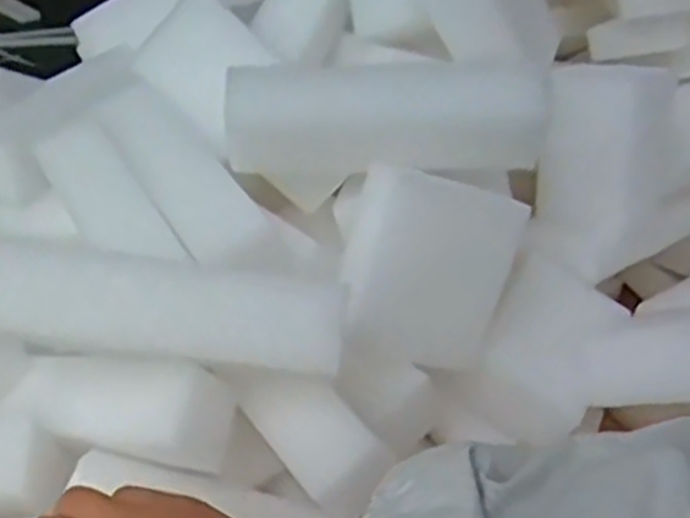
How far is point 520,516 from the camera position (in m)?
0.337

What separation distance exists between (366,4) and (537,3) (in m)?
0.126

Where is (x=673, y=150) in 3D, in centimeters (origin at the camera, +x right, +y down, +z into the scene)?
(24.8, -8.1, 70.9)

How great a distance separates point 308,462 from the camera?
491mm

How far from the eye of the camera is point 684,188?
0.721 metres

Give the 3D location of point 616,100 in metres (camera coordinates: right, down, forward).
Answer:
(0.193, -0.112, 0.669)

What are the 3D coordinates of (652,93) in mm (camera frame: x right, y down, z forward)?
(220, -118, 674)

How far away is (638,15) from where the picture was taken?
0.763 meters

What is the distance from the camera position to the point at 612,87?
26.10 inches

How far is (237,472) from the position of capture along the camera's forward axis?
508 millimetres

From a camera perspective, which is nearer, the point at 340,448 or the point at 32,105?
the point at 340,448

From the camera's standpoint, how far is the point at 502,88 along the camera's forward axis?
606 mm

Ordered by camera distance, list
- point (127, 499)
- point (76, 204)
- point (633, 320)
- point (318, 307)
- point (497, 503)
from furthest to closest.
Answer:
point (633, 320), point (76, 204), point (318, 307), point (127, 499), point (497, 503)

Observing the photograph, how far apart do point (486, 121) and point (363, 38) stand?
129mm

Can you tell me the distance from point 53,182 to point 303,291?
210 mm

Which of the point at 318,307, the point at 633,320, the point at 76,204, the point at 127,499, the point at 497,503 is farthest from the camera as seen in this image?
the point at 633,320

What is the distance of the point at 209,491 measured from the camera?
50.4 centimetres

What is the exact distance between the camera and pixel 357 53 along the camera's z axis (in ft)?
2.178

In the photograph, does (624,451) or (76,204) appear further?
(76,204)

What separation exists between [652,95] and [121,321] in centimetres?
42.0

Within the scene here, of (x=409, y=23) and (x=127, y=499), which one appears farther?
(x=409, y=23)

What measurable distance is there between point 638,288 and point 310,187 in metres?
0.391

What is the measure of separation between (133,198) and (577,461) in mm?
329
